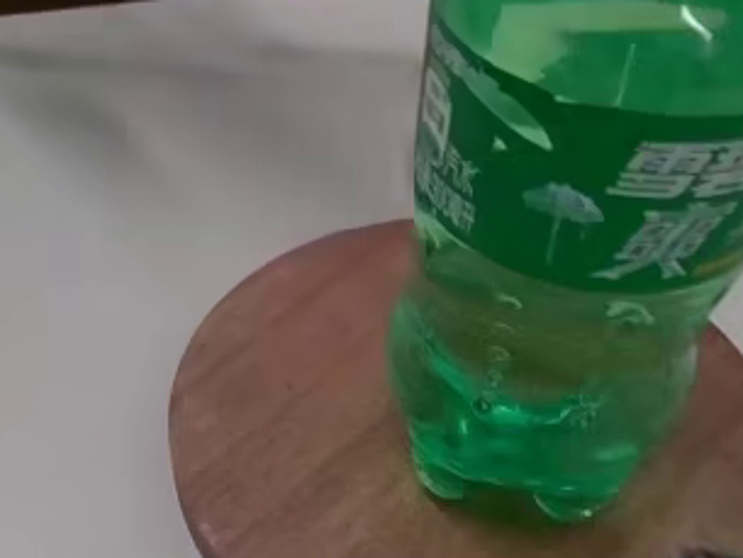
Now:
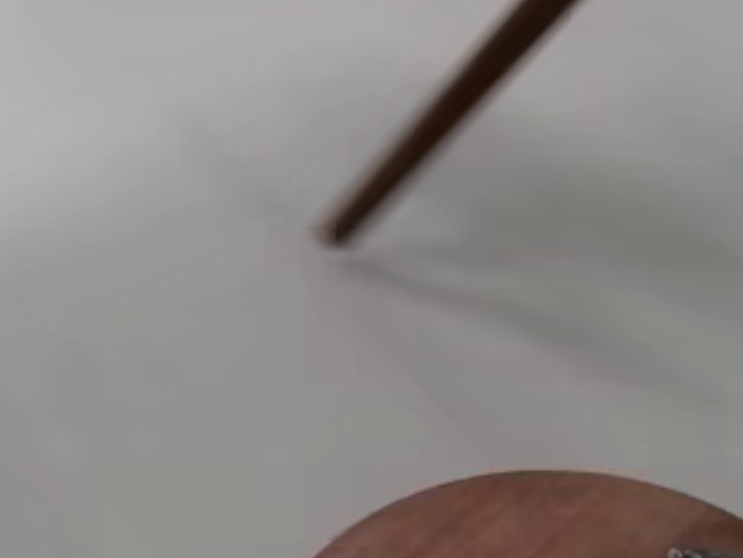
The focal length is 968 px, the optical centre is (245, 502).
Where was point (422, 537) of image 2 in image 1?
[330, 271]
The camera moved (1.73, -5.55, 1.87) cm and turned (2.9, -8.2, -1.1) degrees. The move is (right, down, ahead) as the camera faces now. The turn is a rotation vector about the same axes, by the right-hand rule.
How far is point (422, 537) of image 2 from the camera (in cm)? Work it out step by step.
In image 1: (330, 271)
Lens distortion: small
With the camera's turn undone = (330, 271) rotated by (-2.9, 8.2, 1.1) degrees = (475, 321)
Disparity in y = 321 − 537 = -216 px
Pixels from centre = 321 − 502 = -181 px
Depth = (focal length × move down − pixels from centre × move ahead) ÷ disparity = (968 × (-5.55) − (-181) × 1.87) ÷ (-216) = (-5372.4 − (-338.47)) ÷ (-216) = -5033.93 ÷ (-216) = 23.3 cm
